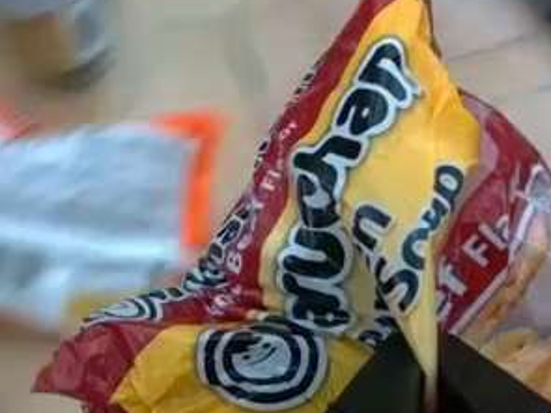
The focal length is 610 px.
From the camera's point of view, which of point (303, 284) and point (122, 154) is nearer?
point (303, 284)

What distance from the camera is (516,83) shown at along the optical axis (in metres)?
0.376

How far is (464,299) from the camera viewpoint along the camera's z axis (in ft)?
0.342

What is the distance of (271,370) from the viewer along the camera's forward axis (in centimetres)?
10.2

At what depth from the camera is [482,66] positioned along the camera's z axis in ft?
1.261

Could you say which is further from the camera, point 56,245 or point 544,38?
point 544,38

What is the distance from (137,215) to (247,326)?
0.583 ft

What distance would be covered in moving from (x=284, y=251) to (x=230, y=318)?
0.016 metres

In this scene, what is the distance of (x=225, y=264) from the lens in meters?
0.116

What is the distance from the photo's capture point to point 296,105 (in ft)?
0.377

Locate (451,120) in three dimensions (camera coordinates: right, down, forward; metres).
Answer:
(0.031, -0.015, 0.105)

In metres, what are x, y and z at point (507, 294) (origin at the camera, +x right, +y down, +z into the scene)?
(0.042, 0.016, 0.105)

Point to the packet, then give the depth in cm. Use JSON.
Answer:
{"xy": [359, 270], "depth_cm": 10.1}

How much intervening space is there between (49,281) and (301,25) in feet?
0.769

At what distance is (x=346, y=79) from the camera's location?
10.9 cm

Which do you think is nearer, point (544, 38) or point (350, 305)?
point (350, 305)

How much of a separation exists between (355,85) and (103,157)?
0.193 meters

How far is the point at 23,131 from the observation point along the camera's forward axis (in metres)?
0.290
